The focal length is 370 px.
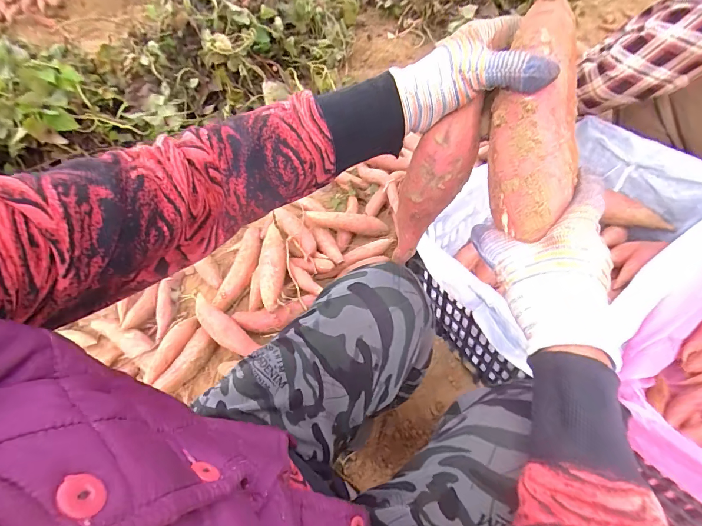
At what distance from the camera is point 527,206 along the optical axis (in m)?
0.288

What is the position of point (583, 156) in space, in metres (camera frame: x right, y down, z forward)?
(0.516, -0.235, 0.820)

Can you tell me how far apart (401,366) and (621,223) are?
66.8 centimetres

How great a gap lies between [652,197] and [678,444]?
0.532 metres

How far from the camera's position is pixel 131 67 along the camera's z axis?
1.310 m

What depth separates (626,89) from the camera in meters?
0.614

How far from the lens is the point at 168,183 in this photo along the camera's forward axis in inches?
11.17

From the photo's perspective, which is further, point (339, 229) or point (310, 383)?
point (339, 229)

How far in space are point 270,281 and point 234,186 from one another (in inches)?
21.87

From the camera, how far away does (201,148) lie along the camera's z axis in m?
0.306

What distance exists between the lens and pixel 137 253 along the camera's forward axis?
0.262 metres

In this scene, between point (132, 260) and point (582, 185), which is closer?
point (132, 260)

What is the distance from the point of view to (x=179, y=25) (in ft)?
4.530

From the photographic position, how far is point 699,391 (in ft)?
2.152

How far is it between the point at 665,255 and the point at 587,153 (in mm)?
298

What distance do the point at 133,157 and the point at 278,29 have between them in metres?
1.296

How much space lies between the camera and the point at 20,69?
1189 mm

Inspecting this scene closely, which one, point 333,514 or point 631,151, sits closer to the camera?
point 333,514

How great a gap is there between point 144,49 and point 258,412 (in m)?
1.418

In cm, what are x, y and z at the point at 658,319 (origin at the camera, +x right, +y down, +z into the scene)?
(42.6, 7.8, 51.3)

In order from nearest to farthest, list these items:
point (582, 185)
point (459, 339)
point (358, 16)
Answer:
point (582, 185)
point (459, 339)
point (358, 16)

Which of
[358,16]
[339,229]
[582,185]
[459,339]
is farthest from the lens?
[358,16]

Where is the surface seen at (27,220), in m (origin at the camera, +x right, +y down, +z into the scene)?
(-0.181, -0.024, 0.208)
